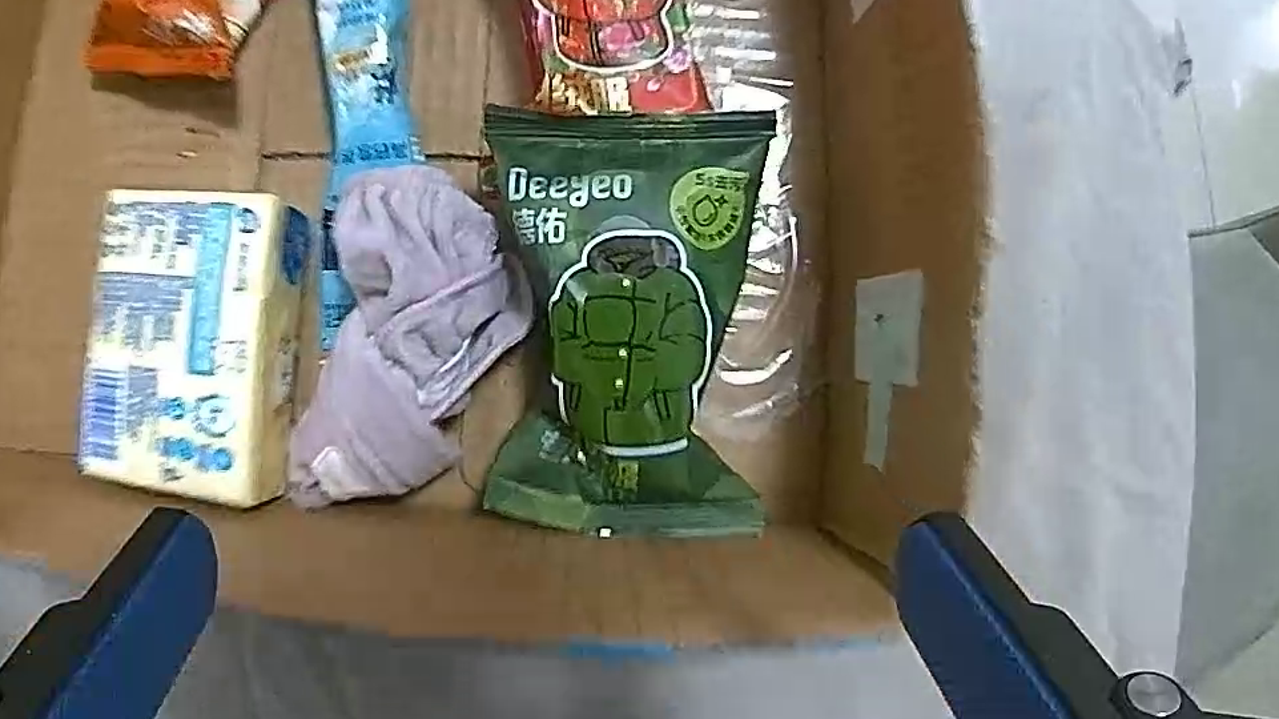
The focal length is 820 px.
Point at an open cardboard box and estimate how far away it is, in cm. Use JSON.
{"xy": [907, 44], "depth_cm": 19.8}
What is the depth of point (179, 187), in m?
0.275
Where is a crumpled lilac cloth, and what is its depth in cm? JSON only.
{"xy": [414, 324], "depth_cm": 22.3}
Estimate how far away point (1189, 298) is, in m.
0.262
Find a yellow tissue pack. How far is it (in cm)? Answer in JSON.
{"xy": [188, 324], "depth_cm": 22.0}
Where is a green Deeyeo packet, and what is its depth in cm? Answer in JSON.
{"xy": [627, 310], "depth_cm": 21.1}
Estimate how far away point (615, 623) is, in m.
0.158
